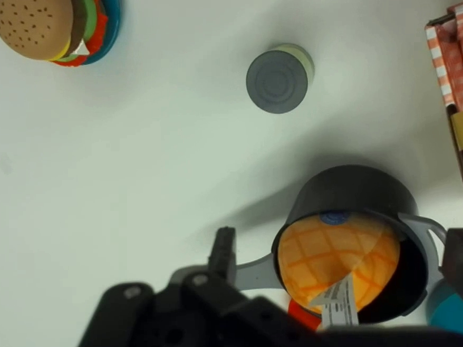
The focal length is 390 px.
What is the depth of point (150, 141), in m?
0.376
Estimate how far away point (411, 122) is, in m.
0.323
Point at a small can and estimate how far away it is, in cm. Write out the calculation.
Pixel: (276, 82)
Opposite edges: (259, 56), (303, 100)
Size in the image = √((303 - 259)² + (100 - 56)²) = 62 px
Actual size ≈ 4.2 cm
Depth = focal length · actual size / size in the image = 390 · 4.2 / 62 = 26.4 cm
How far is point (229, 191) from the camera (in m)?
0.383
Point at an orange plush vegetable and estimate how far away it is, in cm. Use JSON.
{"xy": [336, 248], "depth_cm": 25.7}
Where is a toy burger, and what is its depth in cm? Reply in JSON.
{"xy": [33, 26], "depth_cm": 28.1}
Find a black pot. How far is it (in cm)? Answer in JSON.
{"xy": [352, 186], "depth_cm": 29.1}
